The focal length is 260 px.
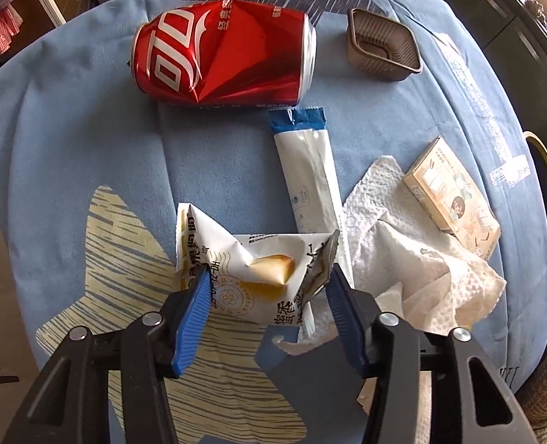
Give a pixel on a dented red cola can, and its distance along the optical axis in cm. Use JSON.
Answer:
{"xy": [221, 56], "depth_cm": 12.8}

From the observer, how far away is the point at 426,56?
199mm

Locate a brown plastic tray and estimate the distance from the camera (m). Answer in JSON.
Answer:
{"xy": [383, 43], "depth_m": 0.194}

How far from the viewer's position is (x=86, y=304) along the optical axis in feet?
0.456

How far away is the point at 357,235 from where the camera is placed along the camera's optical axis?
157mm

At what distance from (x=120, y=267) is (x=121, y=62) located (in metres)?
0.165

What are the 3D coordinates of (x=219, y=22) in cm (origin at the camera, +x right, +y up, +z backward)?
(-3.2, 12.0, -12.0)

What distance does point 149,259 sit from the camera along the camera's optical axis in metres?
0.149

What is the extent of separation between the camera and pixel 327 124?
17.5cm

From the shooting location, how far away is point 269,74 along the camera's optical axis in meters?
0.131

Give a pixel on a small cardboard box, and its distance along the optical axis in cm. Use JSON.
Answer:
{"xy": [454, 200], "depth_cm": 16.3}

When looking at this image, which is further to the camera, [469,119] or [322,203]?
[469,119]

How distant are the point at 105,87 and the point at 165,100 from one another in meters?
0.076

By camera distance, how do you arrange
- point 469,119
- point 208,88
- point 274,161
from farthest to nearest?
1. point 469,119
2. point 274,161
3. point 208,88

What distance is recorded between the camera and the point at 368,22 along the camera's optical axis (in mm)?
177

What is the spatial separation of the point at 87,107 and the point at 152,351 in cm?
19.4

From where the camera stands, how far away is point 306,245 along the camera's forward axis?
0.116m

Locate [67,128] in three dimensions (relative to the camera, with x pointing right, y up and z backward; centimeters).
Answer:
(-16.7, 7.3, -15.0)

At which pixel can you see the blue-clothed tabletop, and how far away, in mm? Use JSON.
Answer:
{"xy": [60, 150], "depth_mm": 148}

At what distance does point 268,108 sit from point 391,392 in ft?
0.570

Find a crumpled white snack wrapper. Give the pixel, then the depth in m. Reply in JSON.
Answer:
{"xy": [246, 267], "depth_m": 0.112}

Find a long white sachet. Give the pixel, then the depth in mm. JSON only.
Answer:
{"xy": [308, 174], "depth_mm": 148}

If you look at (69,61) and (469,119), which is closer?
(69,61)
